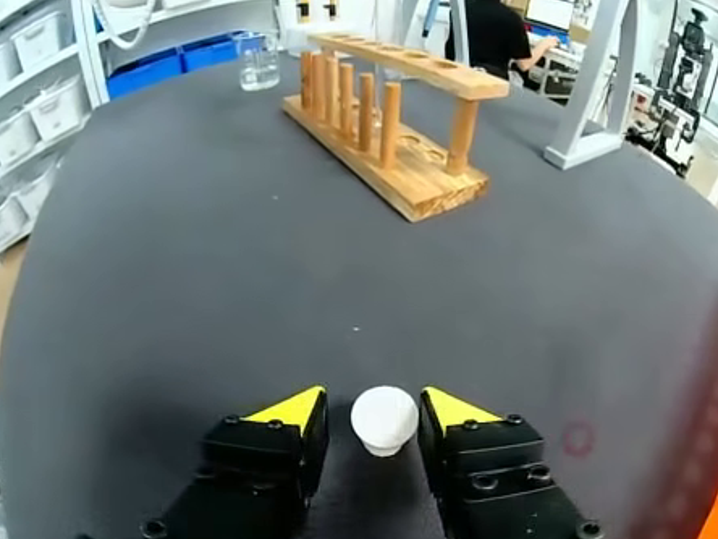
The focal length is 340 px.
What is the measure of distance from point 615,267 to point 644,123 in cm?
344.5

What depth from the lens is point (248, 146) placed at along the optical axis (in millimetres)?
289

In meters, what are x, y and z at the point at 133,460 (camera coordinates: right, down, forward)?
(-0.099, 0.082, 0.106)

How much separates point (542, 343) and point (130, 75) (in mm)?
1885

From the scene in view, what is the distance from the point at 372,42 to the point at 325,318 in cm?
23.1

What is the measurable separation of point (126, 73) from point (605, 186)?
1881 mm

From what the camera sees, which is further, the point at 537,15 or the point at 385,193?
the point at 537,15

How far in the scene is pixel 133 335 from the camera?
0.150 meters

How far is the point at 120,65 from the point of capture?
149.9cm

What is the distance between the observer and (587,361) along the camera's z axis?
13.5 cm

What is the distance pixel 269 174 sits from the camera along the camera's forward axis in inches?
9.94

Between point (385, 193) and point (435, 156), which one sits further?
point (435, 156)

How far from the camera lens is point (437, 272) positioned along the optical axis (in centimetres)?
17.9

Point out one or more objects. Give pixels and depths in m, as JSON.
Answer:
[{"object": "white stopper", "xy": [385, 420], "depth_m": 0.099}]

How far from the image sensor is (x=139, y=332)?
0.500 feet

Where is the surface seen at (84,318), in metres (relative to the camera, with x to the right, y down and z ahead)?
(-0.168, 0.029, 0.157)

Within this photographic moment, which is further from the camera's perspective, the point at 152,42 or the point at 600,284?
the point at 152,42

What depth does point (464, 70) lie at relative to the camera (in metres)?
0.179
